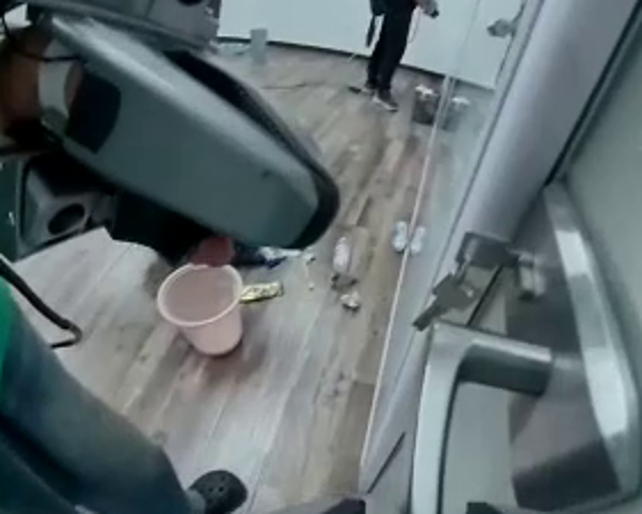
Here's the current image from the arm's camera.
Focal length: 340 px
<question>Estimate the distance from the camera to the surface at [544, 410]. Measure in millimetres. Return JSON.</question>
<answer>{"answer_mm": 105}</answer>
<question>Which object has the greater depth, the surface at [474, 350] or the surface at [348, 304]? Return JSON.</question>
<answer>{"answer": "surface at [348, 304]"}</answer>
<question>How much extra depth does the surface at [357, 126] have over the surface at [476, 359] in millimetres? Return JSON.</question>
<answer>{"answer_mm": 2597}</answer>
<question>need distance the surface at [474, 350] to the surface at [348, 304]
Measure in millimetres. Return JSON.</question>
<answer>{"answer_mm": 1278}</answer>
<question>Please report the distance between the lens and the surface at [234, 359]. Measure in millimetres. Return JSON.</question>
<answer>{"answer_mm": 1232}</answer>
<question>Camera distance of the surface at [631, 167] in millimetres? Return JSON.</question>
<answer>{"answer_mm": 102}</answer>
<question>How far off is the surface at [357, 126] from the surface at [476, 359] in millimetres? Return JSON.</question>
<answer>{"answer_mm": 2814}</answer>
